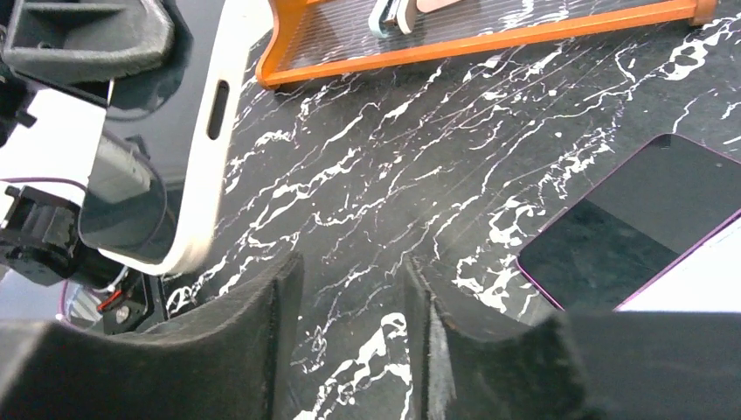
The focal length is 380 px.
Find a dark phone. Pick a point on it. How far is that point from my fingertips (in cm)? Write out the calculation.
Where the fingertips would meet: at (351, 258), depth ≈ 14.9 cm
Dark phone: at (665, 201), depth ≈ 25.2 cm
Ahead = object depth - fingertip depth = 25.2 - 14.9 = 10.3 cm
Right of the fingertips ≈ 20.6 cm
Down from the fingertips ≈ -2.6 cm
Distance = √(ahead² + right² + down²) = √(10.3² + 20.6² + (-2.6)²) = 23.2 cm
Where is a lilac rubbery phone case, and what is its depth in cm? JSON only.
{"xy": [647, 284], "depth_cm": 23.4}
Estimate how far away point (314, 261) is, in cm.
36.7
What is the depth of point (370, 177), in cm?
38.8
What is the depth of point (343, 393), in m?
0.29
